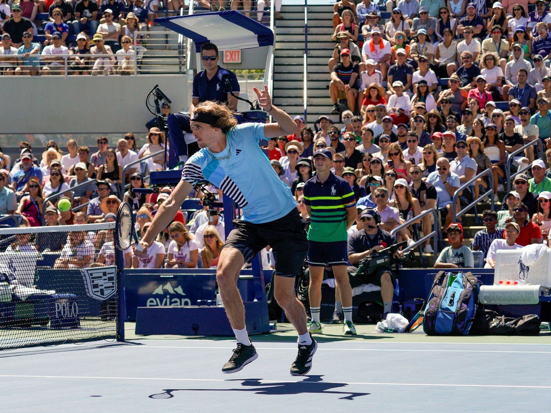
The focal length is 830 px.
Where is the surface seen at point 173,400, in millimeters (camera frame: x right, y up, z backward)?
(-612, -1167, -4975)

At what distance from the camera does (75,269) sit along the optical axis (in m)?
10.6

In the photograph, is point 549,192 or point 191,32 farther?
point 549,192

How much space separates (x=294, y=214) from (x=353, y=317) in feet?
17.4

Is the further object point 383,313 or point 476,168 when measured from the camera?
point 476,168

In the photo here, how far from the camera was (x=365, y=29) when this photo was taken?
61.0 feet

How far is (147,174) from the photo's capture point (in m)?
15.7

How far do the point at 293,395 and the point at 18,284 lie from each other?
6510mm

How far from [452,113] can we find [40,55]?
9.74 m

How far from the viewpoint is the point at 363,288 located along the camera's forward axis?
11.0 m

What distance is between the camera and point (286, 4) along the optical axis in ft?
69.7

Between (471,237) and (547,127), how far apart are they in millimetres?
2822

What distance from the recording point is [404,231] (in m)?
12.3

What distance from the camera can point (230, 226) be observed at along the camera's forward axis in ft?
30.9

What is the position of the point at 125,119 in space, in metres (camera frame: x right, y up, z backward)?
(-3.51, 2.05, -19.36)

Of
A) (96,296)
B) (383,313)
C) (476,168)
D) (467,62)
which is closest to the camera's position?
(96,296)

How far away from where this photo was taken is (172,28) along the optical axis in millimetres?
10200

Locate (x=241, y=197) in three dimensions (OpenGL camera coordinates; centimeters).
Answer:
(-25, 7, -600)

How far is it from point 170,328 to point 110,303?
1232mm

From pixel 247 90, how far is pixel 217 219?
7.80 metres

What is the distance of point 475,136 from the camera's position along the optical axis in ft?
45.8

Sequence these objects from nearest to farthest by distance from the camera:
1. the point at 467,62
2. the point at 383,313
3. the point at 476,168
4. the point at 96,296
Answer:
the point at 96,296, the point at 383,313, the point at 476,168, the point at 467,62

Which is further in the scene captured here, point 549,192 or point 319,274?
point 549,192
